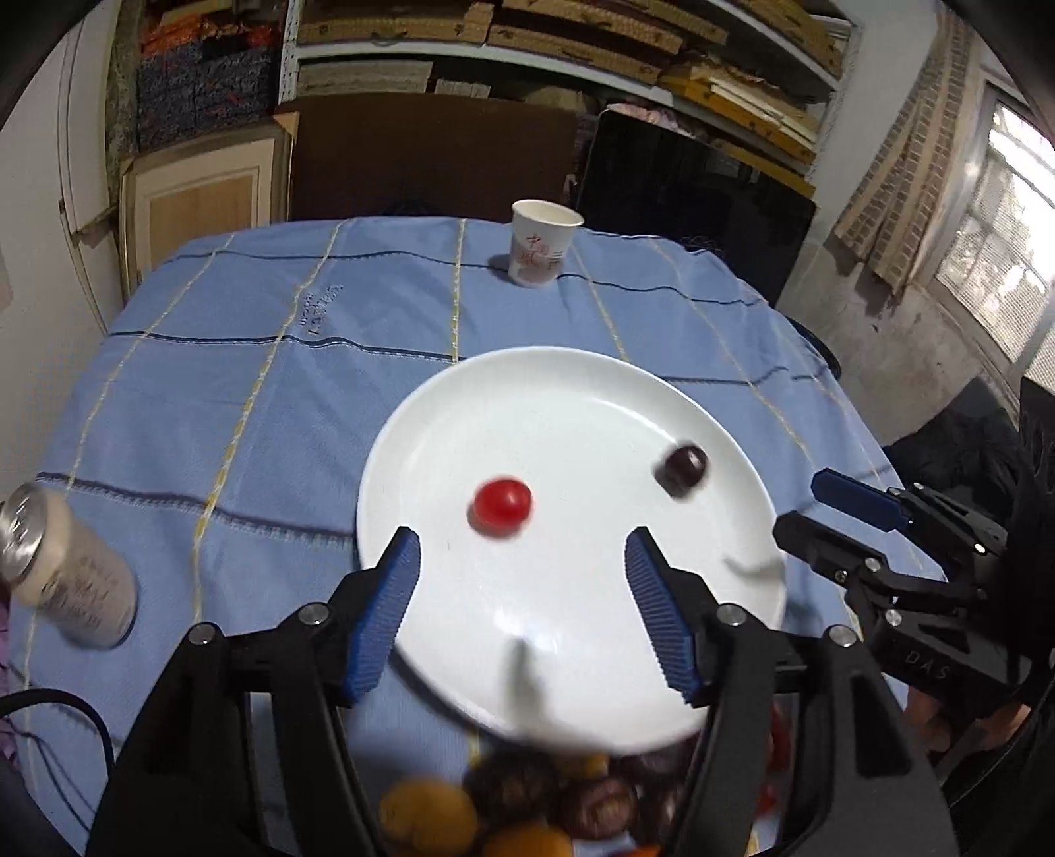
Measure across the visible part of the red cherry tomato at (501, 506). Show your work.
Actual span ≈ 3.1 cm
Edge pixels: (474, 495), (528, 518)
Span in the image = sqrt((528 - 474)^2 + (518 - 495)^2) = 59 px
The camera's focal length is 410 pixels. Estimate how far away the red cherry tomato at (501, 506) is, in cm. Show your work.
Distance from the camera = focal length * actual span / span in the image = 410 * 3.1 / 59 = 21.5 cm
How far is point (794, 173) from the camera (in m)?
1.103
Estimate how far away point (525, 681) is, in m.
0.167
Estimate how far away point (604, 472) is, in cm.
26.6
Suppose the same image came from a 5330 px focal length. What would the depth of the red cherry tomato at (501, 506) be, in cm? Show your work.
Distance from the camera = focal length * actual span / span in the image = 5330 * 3.1 / 59 = 280.1 cm
